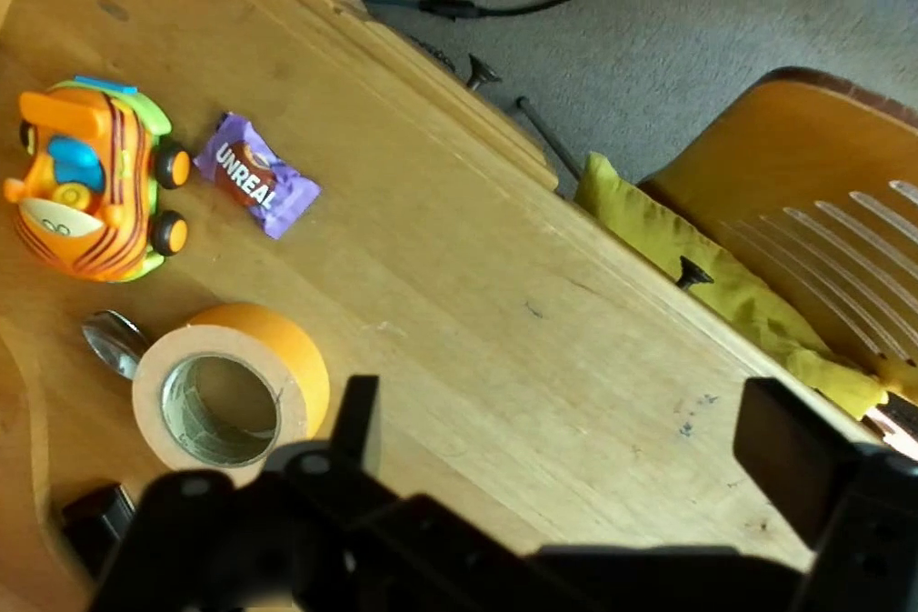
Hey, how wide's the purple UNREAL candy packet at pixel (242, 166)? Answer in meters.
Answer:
0.037m
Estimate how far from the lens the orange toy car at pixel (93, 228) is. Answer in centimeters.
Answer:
38.4cm
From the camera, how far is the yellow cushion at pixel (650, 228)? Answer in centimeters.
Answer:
66.5cm
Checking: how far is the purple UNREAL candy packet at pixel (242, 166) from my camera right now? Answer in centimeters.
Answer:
40.7cm
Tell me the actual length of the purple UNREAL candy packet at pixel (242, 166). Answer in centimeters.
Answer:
7.1cm
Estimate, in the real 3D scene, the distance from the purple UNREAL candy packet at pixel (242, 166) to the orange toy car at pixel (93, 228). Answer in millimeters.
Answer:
92mm
